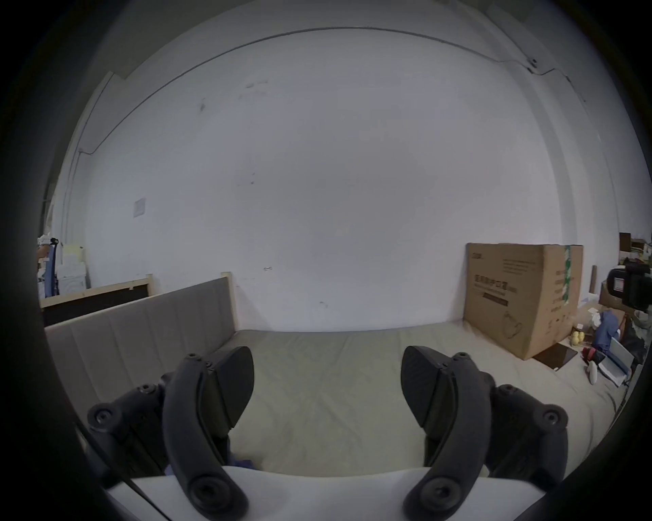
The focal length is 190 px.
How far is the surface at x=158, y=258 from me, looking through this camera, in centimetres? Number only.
118.8

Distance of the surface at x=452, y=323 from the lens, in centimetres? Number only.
98.5

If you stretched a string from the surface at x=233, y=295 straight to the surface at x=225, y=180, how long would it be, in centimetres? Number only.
76.1

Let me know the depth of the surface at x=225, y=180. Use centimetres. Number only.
109.9

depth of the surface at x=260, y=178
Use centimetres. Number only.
108.0

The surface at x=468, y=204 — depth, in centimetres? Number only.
98.5

